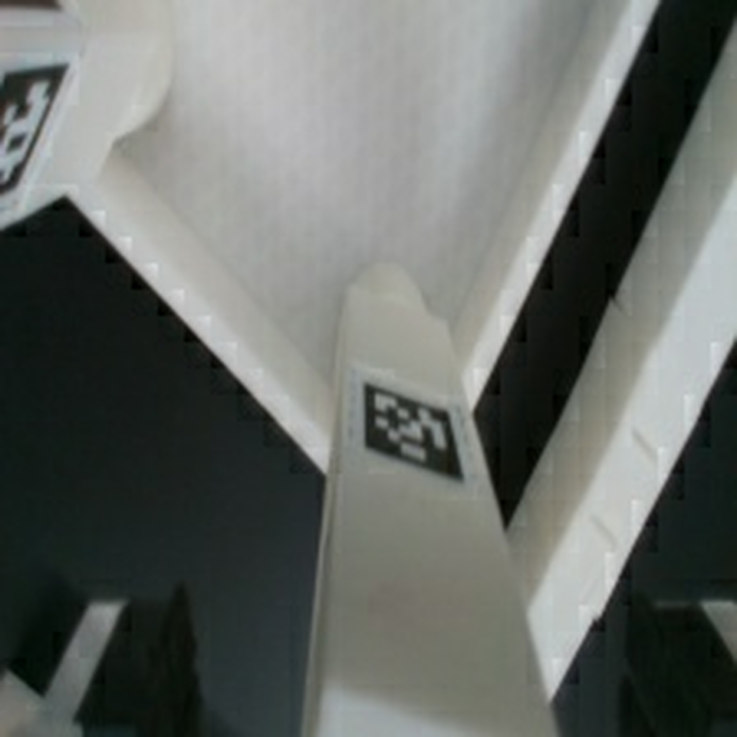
### How far from the camera would you say pixel x=432, y=445 is in metres? Answer in JSON.
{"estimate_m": 0.109}

### Kindly provide the distance between pixel x=686, y=169 and pixel x=347, y=376. Measure in metres. Answer in JSON.
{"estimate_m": 0.128}

### Tell me if pixel x=347, y=376 is nearer to the camera than 0.08m. Answer in JSON.
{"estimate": false}

